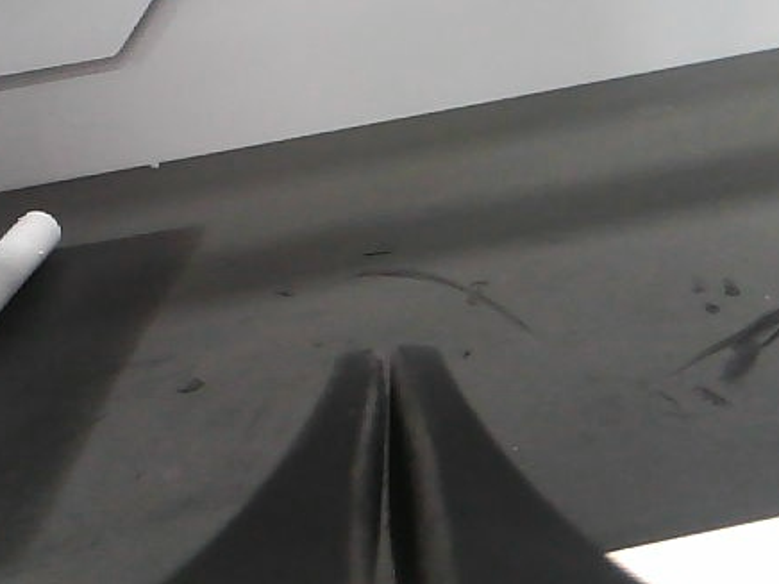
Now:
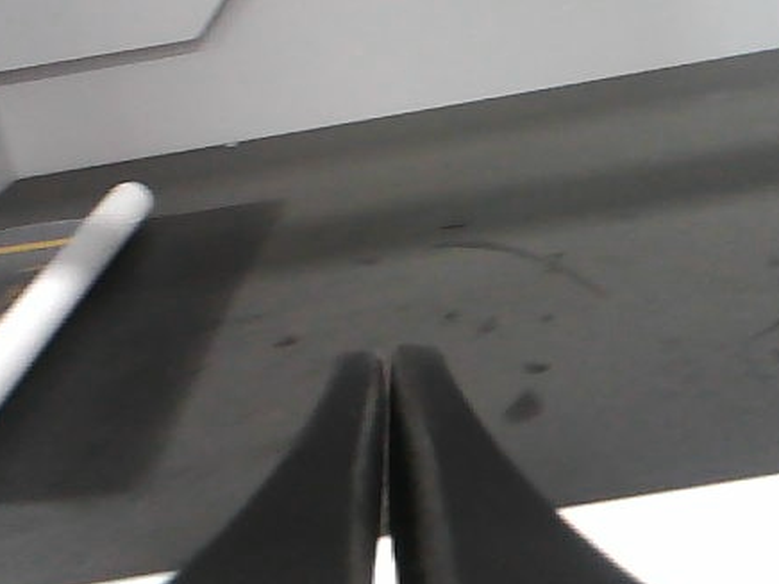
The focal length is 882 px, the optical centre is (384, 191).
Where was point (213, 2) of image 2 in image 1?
[130, 19]
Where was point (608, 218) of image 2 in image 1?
[534, 243]
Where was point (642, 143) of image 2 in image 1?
[571, 162]
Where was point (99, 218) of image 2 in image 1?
[1, 250]
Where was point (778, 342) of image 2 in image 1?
[700, 377]
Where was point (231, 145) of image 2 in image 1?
[154, 166]
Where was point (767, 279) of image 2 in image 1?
[691, 308]
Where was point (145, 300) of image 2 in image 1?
[46, 341]
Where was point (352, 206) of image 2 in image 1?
[274, 232]
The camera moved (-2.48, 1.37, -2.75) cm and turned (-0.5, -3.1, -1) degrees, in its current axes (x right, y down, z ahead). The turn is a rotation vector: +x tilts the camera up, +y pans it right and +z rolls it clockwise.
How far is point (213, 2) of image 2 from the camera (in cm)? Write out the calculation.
Same point in image 1: (130, 19)
Lens distortion: small
Without the rotation = (130, 19) rotated by (0.5, 3.1, 1) degrees = (184, 9)
Shift in x = 184 - 213 = -29 px
Pixels from centre = 184 - 384 = -200 px
Depth = (focal length * move right - pixels from centre * move ahead) / shift = (882 * (-2.48) - (-200) * (-2.75)) / (-29) = (-2187.36 - 550) / (-29) = -2737.36 / (-29) = 94.4 cm
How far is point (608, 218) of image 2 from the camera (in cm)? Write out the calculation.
Same point in image 1: (534, 243)
Lens distortion: small
Without the rotation = (534, 243) rotated by (0.5, 3.1, 1) degrees = (583, 239)
Shift in x = 583 - 608 = -25 px
Pixels from centre = 583 - 384 = 199 px
Depth = (focal length * move right - pixels from centre * move ahead) / shift = (882 * (-2.48) - 199 * (-2.75)) / (-25) = (-2187.36 - (-547.25)) / (-25) = -1640.11 / (-25) = 65.6 cm
